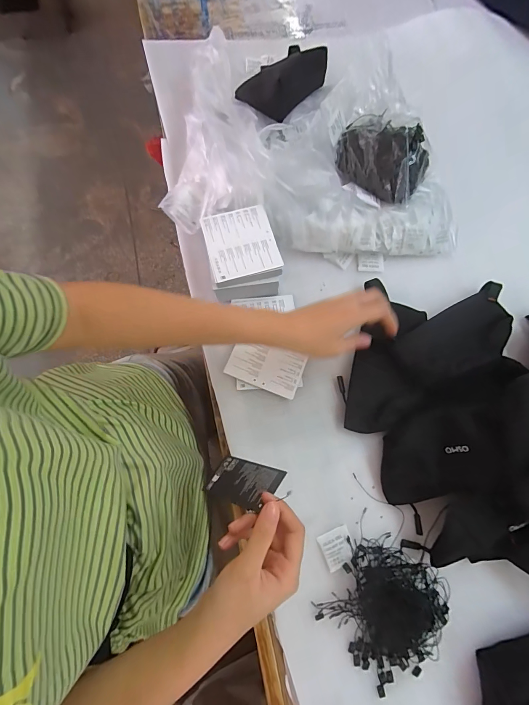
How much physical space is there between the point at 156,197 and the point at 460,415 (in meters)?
1.573

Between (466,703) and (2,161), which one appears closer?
(466,703)

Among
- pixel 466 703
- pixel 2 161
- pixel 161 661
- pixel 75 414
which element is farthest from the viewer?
pixel 2 161

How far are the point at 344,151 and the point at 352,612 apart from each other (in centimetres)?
62.9

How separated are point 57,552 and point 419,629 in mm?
394

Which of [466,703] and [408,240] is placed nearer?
[466,703]

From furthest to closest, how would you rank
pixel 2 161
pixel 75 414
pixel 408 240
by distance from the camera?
pixel 2 161 > pixel 408 240 > pixel 75 414

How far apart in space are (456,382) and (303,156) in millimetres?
349

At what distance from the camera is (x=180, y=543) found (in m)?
0.391

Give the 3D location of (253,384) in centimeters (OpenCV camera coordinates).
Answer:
(-1.5, 4.4, 44.6)

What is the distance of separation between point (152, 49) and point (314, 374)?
68.2 centimetres

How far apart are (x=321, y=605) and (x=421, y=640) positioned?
0.116 m

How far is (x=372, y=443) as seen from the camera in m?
0.436

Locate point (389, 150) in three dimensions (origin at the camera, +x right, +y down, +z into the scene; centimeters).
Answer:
(17.8, -28.8, 48.2)

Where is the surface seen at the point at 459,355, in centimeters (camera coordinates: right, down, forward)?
(24.8, 0.5, 42.9)

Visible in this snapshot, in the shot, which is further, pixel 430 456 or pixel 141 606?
pixel 430 456

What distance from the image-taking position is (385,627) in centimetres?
37.7

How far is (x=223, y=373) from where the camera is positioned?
44.7 centimetres

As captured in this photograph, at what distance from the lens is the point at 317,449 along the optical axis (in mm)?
431

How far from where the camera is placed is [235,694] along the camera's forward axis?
0.476m

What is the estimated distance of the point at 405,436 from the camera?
424mm

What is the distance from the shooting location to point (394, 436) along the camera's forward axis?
431 mm

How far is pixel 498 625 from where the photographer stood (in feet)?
1.269
